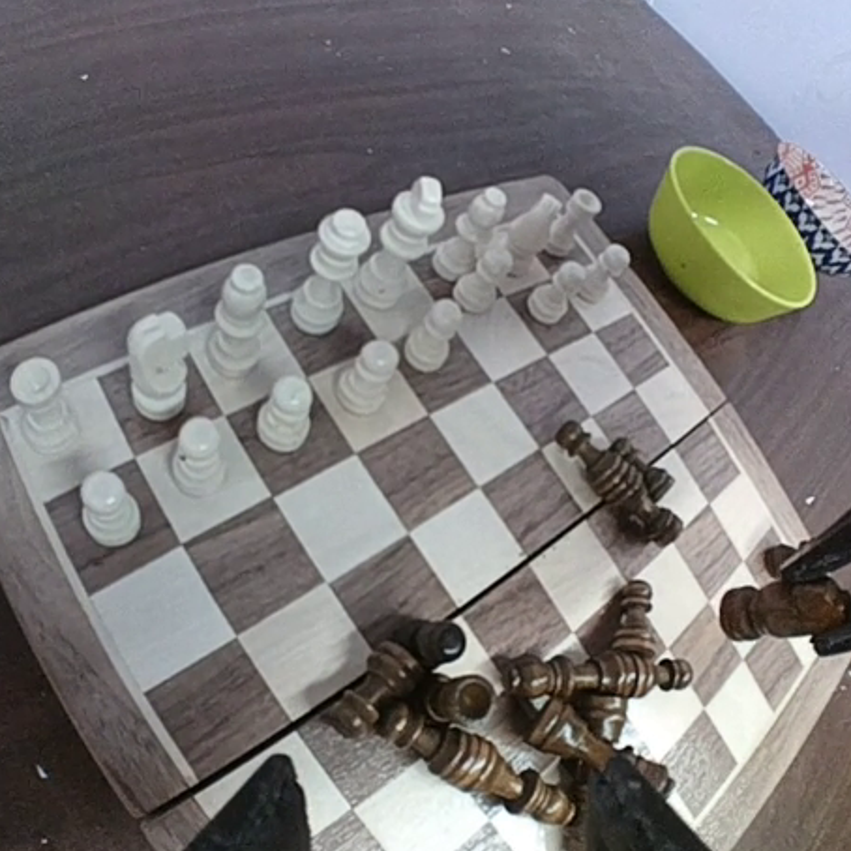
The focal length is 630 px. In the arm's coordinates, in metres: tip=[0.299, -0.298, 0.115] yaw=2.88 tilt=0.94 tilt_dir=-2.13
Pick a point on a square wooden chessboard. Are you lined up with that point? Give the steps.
Square wooden chessboard: pixel (194, 647)
Spot straight below the gripper: (342, 767)
Error right in the image ≈ -0.044 m
Error up in the image ≈ 0.029 m
Image right, in the arm's axes = (cos(yaw), sin(yaw)) = (cos(2.88), sin(2.88)) = (-0.966, 0.259)
Image up, in the arm's axes = (-sin(yaw), cos(yaw)) = (-0.259, -0.966)
Move = error right · image right + error up · image up = -0.044 · (-0.966, 0.259) + 0.029 · (-0.259, -0.966) = (0.035, -0.039) m
Goal = tip + move = (0.299, -0.298) + (0.035, -0.039) = (0.334, -0.337) m
Distance to move = √(0.035² + (-0.039)²) = 0.052 m
Lined up (within 0.02 m)? 0.052 ≥ 0.02, so no
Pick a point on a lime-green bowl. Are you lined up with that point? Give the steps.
Lime-green bowl: pixel (735, 287)
Spot straight below the gripper: (342, 767)
Error right in the image ≈ 0.180 m
Error up in the image ≈ 0.216 m
Image right, in the arm's axes = (cos(yaw), sin(yaw)) = (cos(2.88), sin(2.88)) = (-0.966, 0.259)
Image up, in the arm's axes = (-sin(yaw), cos(yaw)) = (-0.259, -0.966)
Move = error right · image right + error up · image up = 0.180 · (-0.966, 0.259) + 0.216 · (-0.259, -0.966) = (-0.230, -0.162) m
Goal = tip + move = (0.299, -0.298) + (-0.230, -0.162) = (0.069, -0.460) m
Distance to move = √((-0.230)² + (-0.162)²) = 0.281 m
Lined up (within 0.02 m)? 0.281 ≥ 0.02, so no
